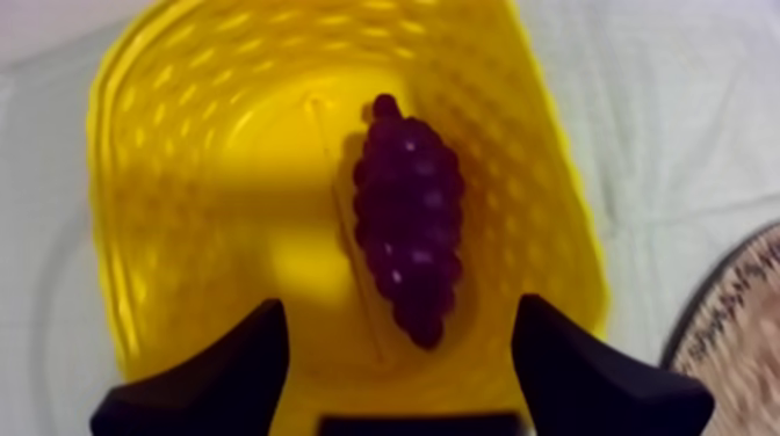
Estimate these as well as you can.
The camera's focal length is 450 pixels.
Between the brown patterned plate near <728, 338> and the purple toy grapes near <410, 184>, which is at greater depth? The brown patterned plate.
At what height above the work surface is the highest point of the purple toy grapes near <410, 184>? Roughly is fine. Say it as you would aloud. Seven centimetres.
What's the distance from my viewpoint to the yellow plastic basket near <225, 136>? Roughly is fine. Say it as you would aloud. Twenty-seven centimetres.
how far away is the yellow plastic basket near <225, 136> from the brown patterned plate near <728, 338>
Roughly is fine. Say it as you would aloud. Thirty-seven centimetres.
